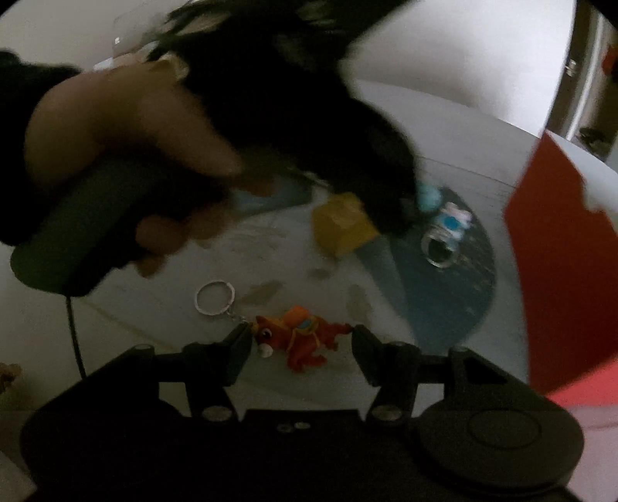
Input: Which is the more faraway one, pixel (442, 348) or pixel (529, 178)?
Output: pixel (529, 178)
Input: closer one? pixel (524, 267) / pixel (432, 47)
Output: pixel (524, 267)
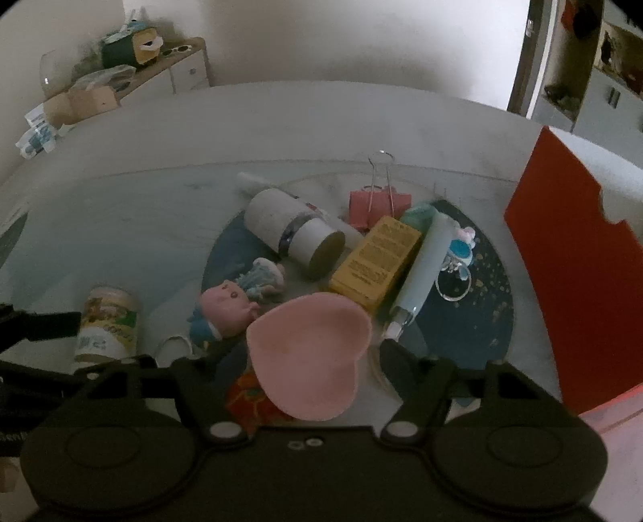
Input: Which is the more faraway one, the red box near (575, 281) or pixel (433, 86)?
Output: pixel (433, 86)
Input: closer one? the pink doll near (229, 305) / pixel (229, 145)
Output: the pink doll near (229, 305)
